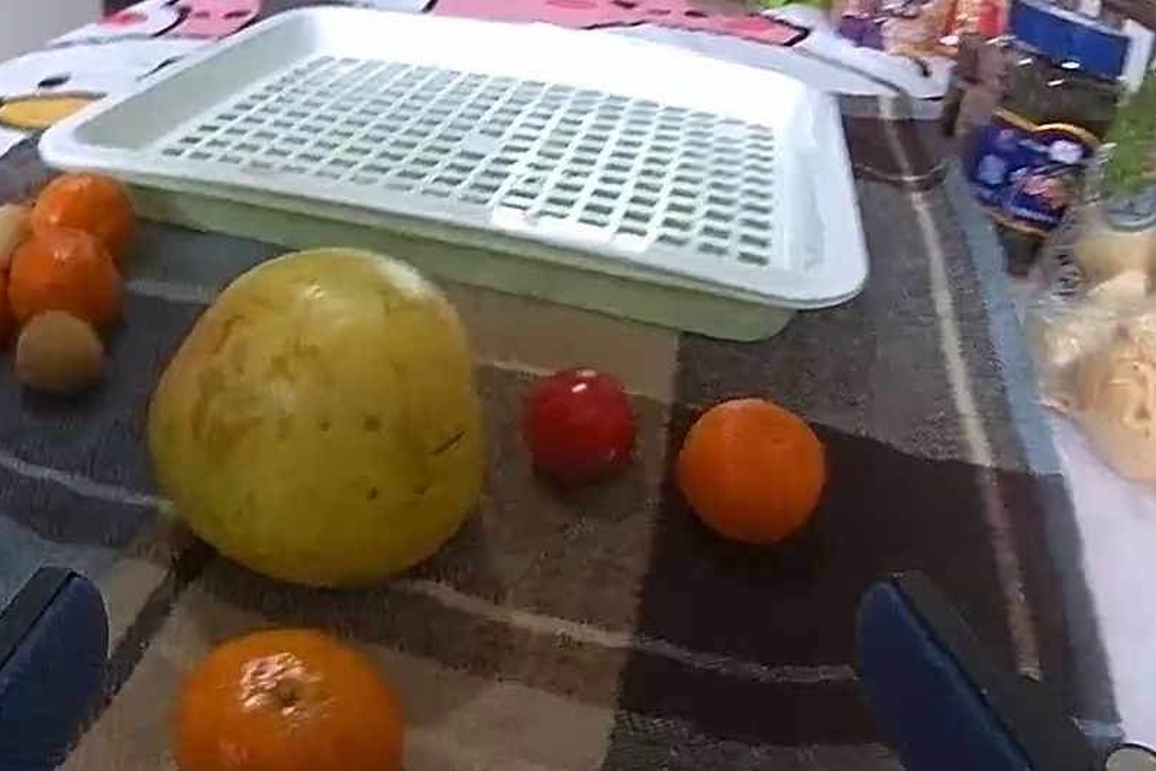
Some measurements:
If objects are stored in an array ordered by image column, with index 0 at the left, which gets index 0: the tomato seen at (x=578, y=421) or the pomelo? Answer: the pomelo
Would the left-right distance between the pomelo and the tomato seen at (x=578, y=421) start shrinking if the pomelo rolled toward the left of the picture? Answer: no
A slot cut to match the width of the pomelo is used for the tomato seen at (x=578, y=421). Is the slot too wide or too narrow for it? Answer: too wide
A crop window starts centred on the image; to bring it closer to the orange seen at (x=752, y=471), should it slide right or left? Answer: right
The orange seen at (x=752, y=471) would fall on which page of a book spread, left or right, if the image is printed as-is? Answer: right
